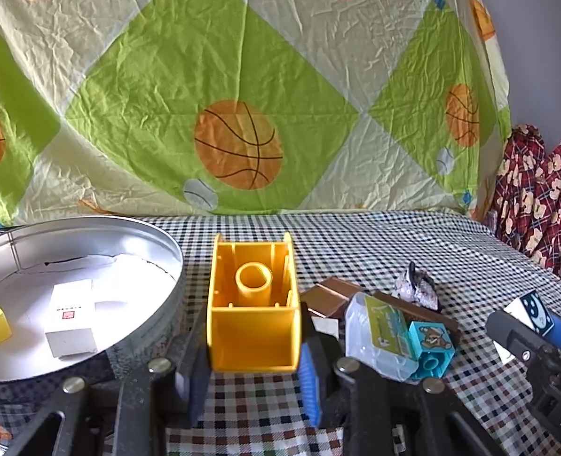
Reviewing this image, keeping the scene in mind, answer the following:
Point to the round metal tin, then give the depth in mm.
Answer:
(168,265), 270 mm

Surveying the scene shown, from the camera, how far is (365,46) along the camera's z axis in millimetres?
466

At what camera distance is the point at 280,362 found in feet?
0.328

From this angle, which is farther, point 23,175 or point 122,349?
point 23,175

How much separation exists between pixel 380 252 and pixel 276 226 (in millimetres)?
180

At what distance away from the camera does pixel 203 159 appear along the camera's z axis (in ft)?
1.527

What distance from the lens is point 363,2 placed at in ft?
1.410

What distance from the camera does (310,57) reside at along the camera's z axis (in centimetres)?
44.7

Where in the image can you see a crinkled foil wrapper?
(417, 286)

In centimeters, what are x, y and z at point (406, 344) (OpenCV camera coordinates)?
(9.9, 8.7, 19.3)

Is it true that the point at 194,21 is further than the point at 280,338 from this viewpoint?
Yes

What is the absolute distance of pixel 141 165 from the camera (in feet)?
1.461

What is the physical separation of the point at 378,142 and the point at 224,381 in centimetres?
52.2

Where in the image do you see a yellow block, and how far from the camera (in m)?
[254,317], 0.093 m

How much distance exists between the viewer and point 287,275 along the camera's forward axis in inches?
4.45

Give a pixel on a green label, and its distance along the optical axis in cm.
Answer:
(377, 333), 19.2 cm

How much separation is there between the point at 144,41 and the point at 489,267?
2.232ft

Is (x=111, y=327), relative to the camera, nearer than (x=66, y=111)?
Yes

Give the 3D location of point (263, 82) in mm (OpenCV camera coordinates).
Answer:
(-25, -247, 441)

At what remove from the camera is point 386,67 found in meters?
0.492

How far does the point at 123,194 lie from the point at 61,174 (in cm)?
13.0

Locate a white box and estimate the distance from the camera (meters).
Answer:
[70,318], 0.170 meters
